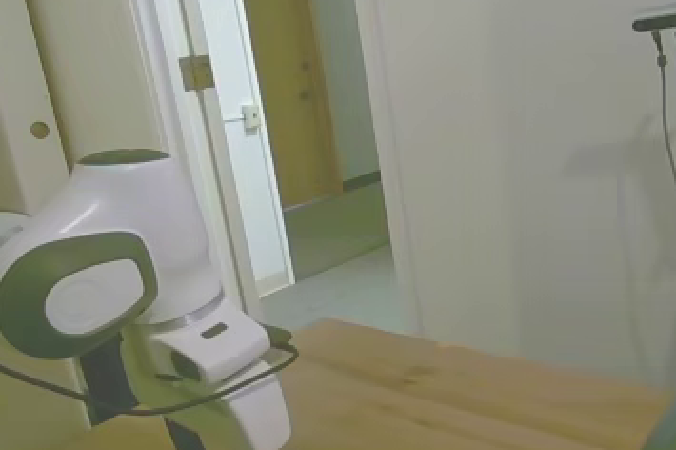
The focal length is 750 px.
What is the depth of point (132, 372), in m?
0.705
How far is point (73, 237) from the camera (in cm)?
52.5
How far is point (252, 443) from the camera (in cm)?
59.4
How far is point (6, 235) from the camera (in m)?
0.541
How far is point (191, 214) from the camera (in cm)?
59.4
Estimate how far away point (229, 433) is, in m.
0.618
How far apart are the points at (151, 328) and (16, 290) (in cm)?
11.7
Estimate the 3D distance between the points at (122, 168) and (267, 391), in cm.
20.7
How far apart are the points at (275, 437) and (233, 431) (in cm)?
3.6
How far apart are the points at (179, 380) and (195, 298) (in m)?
0.077
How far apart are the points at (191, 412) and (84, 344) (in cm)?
15.2
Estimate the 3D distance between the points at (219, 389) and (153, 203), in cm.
15.3
